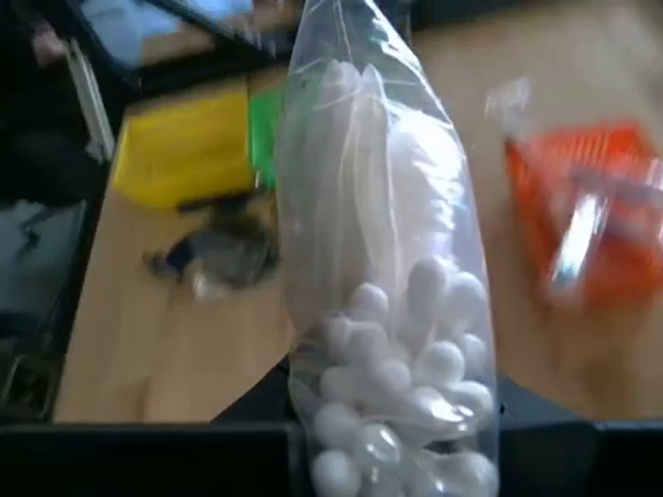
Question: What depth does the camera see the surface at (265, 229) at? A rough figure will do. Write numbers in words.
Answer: forty-six centimetres

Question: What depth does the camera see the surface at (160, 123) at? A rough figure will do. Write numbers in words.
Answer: fifty-three centimetres

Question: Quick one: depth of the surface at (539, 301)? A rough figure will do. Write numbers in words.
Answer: thirty-seven centimetres

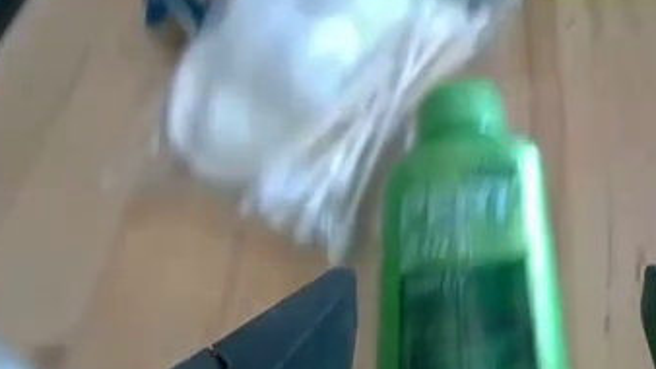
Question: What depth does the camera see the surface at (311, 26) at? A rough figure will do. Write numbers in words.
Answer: seventeen centimetres

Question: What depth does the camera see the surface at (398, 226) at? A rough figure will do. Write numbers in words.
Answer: thirteen centimetres

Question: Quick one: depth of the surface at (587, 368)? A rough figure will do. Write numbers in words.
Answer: twelve centimetres

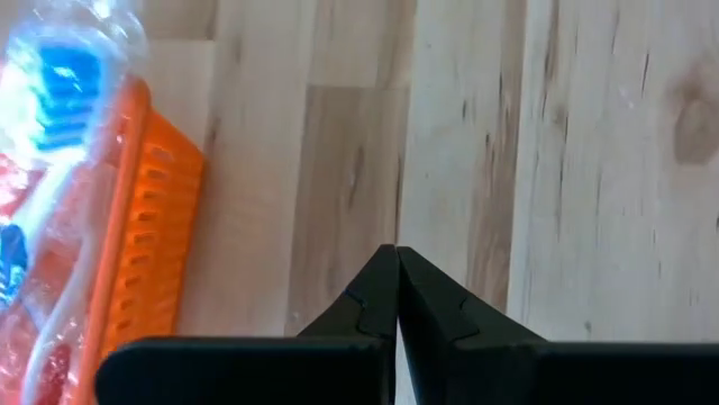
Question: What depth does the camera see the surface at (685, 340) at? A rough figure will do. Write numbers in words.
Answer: thirteen centimetres

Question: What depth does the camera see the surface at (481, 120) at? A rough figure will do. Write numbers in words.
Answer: fifteen centimetres

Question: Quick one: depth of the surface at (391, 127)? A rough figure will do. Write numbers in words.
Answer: fifteen centimetres

